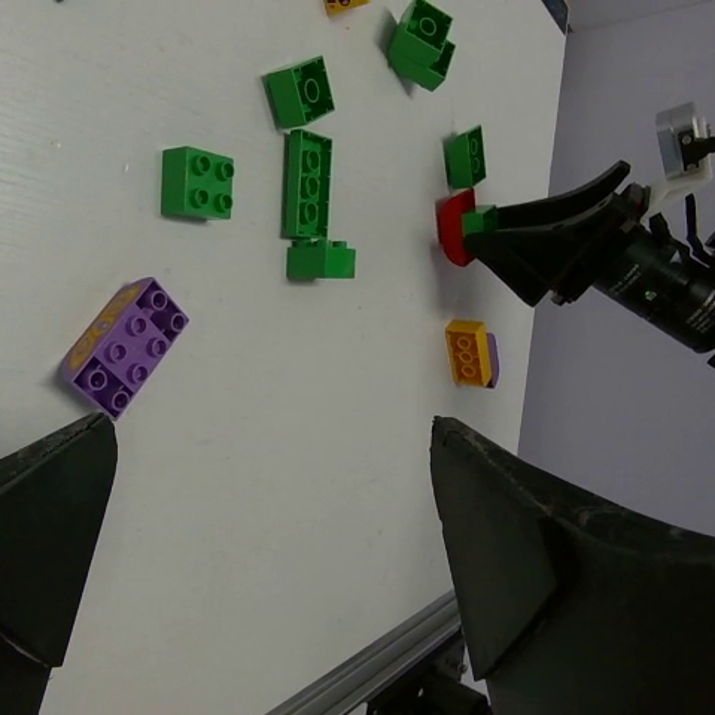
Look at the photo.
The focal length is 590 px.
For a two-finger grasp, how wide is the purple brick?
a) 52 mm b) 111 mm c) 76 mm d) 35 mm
d
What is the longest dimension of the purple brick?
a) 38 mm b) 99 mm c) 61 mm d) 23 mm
c
